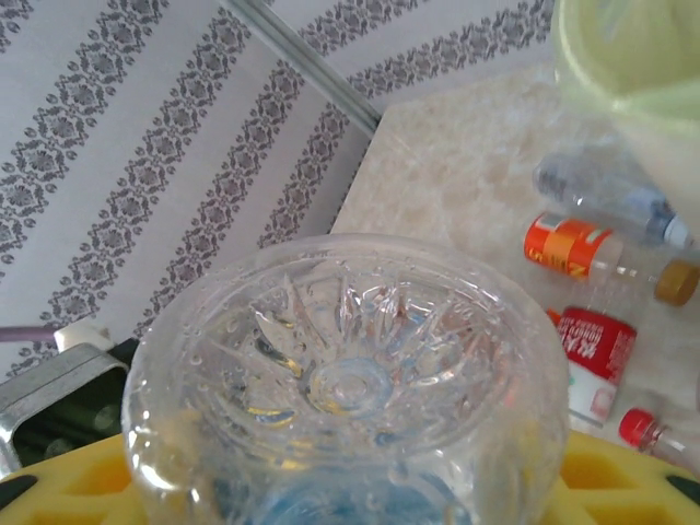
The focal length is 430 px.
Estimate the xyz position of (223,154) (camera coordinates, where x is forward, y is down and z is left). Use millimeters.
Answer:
(798, -209, 235)

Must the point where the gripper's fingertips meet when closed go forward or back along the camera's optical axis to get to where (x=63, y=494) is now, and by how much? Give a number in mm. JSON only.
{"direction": "back", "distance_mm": 34}

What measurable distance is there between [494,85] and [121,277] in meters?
0.69

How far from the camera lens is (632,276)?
39.2 cm

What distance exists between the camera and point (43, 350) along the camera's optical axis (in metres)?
0.62

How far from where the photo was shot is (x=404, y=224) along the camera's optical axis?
0.72 meters

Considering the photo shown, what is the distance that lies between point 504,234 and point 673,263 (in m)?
0.21

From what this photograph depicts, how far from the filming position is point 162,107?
72.6 centimetres

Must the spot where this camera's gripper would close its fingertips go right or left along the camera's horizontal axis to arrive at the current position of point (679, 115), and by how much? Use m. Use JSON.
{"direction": "right", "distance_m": 0.118}

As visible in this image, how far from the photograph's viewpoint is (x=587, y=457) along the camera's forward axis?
0.229 feet

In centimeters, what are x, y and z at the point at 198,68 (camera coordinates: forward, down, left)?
(75.4, -35.1, 26.8)

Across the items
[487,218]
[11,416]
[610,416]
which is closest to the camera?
[11,416]

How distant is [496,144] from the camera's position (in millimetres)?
647

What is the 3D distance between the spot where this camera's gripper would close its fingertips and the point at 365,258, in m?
0.05

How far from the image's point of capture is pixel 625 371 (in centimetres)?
39.6

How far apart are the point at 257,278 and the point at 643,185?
491mm

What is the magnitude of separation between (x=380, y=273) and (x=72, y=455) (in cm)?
7.7

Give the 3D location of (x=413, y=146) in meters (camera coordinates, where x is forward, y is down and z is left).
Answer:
(0.798, -0.225, -0.118)

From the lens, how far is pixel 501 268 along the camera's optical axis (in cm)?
54.4

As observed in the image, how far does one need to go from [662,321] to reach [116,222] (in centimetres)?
74.8

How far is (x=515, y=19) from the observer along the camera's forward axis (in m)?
0.60

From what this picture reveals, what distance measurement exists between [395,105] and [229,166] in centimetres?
37.2

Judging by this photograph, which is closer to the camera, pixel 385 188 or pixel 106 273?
pixel 106 273

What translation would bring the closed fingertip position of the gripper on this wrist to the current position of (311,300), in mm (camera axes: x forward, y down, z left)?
(16, -27, 11)

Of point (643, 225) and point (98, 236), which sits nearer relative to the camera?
point (643, 225)

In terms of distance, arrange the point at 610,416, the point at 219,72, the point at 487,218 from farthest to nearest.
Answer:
the point at 219,72 → the point at 487,218 → the point at 610,416
